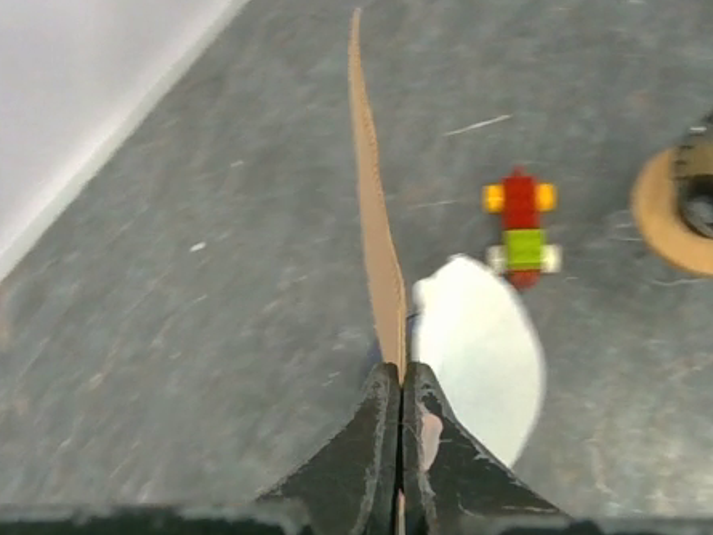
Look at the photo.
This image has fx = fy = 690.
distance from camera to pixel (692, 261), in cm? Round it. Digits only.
53
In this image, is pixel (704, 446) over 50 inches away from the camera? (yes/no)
No.
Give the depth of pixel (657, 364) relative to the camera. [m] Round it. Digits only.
0.60
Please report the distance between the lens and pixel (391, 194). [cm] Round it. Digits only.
70
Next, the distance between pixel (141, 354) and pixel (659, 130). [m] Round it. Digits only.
0.56
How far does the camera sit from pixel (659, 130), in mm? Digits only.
685
